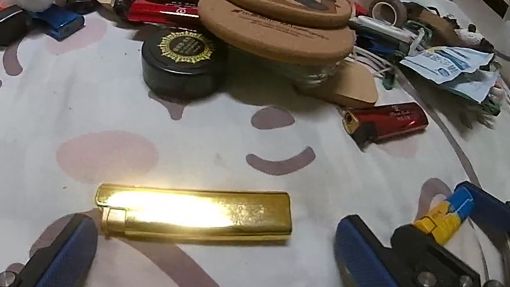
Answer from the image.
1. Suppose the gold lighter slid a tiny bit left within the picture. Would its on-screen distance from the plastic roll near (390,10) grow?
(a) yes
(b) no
(a) yes
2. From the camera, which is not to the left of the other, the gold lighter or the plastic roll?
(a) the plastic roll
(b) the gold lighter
(a) the plastic roll
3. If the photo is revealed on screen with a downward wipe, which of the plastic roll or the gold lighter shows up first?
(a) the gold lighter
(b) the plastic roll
(b) the plastic roll
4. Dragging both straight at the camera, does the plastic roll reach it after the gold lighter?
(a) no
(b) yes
(b) yes
